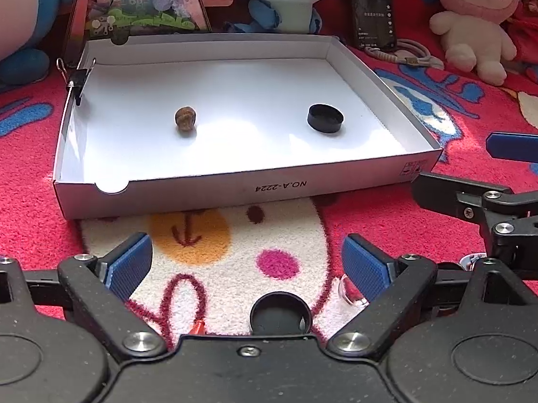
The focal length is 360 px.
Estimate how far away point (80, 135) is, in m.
0.268
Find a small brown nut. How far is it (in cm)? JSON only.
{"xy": [186, 119], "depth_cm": 29.2}
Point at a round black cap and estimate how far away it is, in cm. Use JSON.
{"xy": [325, 118], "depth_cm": 32.7}
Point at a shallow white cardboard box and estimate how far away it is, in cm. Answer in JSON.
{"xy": [372, 99], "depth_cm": 36.9}
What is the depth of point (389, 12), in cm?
51.2
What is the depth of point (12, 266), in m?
0.081
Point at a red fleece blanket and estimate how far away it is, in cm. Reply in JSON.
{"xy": [10, 184], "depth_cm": 22.5}
